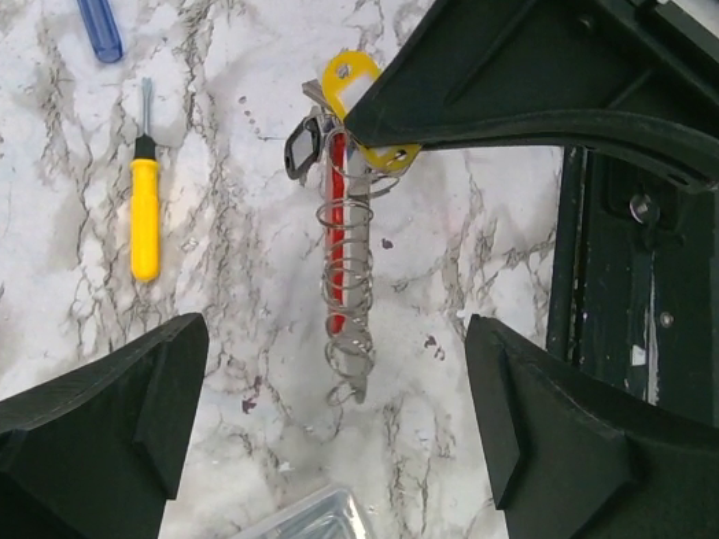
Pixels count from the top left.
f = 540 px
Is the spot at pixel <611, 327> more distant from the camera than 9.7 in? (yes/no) Yes
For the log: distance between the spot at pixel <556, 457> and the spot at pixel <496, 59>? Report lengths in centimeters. 12.6
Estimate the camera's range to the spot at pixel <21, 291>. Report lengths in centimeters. 33.6
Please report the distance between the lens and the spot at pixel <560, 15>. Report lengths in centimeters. 15.9
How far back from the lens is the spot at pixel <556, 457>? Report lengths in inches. 3.3
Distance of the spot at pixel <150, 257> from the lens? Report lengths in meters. 0.347
